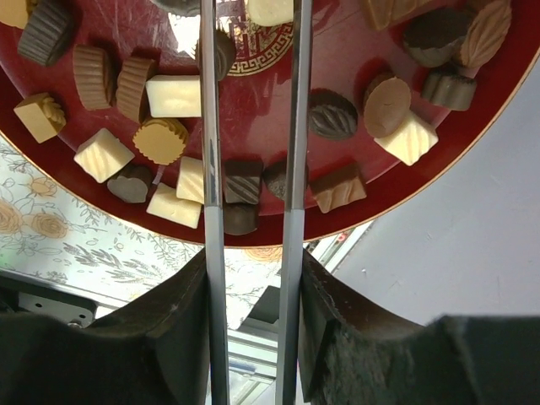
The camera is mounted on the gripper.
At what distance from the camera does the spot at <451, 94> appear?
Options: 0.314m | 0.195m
0.195m
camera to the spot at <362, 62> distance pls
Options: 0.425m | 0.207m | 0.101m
0.207m
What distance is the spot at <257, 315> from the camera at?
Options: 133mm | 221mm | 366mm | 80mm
366mm
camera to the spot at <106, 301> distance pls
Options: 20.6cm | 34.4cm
34.4cm
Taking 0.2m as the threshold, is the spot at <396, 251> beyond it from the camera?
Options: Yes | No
Yes
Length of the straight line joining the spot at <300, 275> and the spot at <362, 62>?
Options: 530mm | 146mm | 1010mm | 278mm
146mm
